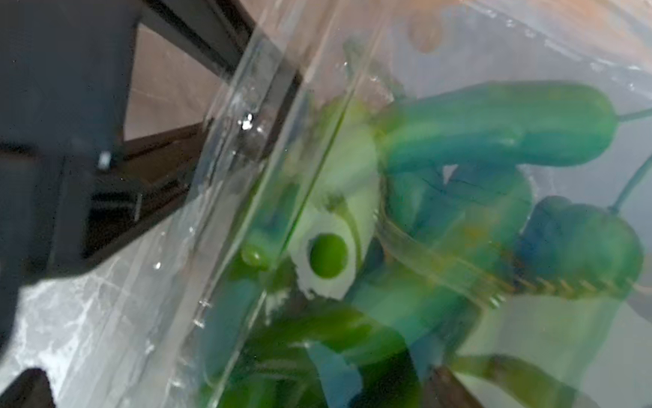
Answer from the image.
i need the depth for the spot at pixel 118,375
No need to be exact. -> 16 cm
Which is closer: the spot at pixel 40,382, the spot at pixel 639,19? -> the spot at pixel 40,382
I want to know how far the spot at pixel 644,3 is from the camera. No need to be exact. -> 23 cm
